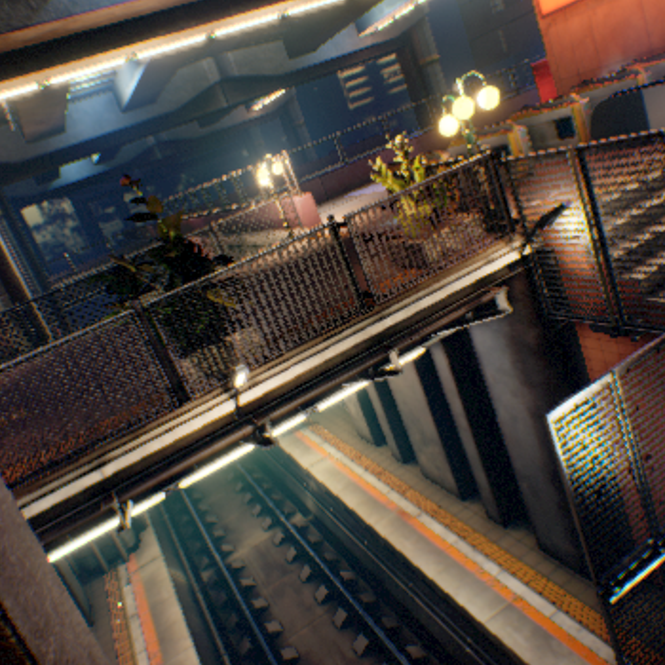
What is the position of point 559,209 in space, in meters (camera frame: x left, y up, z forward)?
(-2.77, 1.50, 7.34)

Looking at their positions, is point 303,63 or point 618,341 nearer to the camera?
point 618,341

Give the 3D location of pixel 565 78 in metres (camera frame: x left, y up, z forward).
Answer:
(-6.65, 7.24, 17.07)

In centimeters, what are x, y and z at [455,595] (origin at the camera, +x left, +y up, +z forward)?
(-226, -485, 1137)

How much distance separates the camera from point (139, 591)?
1516cm

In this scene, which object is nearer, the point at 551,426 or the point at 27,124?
the point at 551,426

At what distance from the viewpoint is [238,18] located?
17.3 meters

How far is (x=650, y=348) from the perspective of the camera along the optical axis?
280 inches

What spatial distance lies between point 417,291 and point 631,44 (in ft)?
37.7

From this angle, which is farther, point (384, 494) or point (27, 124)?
point (27, 124)

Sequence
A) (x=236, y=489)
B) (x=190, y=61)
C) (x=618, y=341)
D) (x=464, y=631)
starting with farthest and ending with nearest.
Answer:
(x=190, y=61)
(x=236, y=489)
(x=464, y=631)
(x=618, y=341)

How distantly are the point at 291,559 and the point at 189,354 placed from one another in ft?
36.2

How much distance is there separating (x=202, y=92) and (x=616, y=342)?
3416 cm

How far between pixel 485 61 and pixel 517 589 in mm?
51754

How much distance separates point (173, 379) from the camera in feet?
22.5

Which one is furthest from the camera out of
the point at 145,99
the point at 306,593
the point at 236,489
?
the point at 145,99

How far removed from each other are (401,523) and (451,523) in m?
1.21

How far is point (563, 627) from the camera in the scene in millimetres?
9912

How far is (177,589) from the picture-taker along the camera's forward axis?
15581mm

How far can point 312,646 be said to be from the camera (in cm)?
1318

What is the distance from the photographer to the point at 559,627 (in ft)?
32.7

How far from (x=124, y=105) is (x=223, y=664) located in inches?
1166

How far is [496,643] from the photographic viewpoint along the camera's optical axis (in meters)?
10.4
